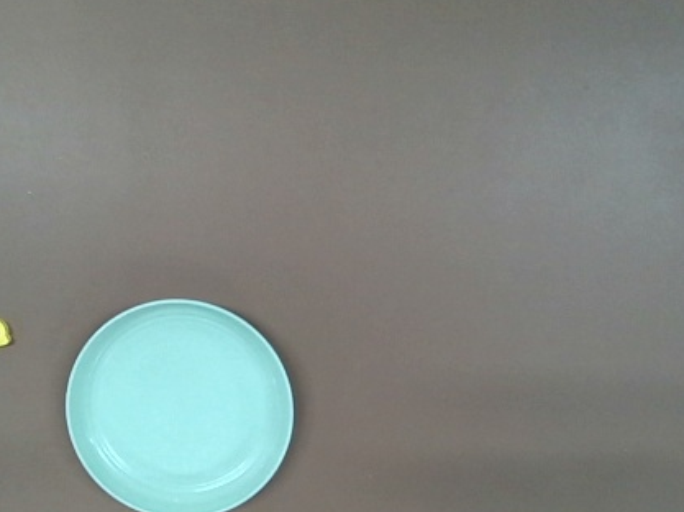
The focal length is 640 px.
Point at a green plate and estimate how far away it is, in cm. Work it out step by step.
Location: (177, 409)
Opposite edges: (66, 409), (294, 409)
Span in the image = 294 - 66 = 228 px
Real span: about 20.0 cm
Depth = focal length * real span / span in the image = 640 * 20.0 / 228 = 56.1 cm
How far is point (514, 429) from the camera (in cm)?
56.9
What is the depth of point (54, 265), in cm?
55.8
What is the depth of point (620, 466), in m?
0.572
